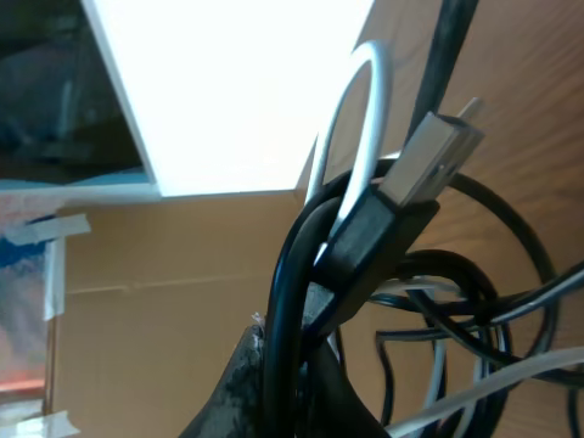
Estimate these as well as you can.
1. Which has the lower depth value, the surface at <80, 159> or the surface at <152, 73>?
the surface at <152, 73>
2. Report the depth difference of the surface at <5, 297> with respect to the surface at <250, 364>.
31.8 inches
3. What's the front-to-back distance from the surface at <141, 57> to the surface at <20, 305>, relative to the camera?
12.7 inches
4. Can you tell how far the surface at <284, 213> is from the camera?
41.8 inches
5. What's the 3D distance the surface at <250, 364> to the surface at <5, 297>?
41.4 inches
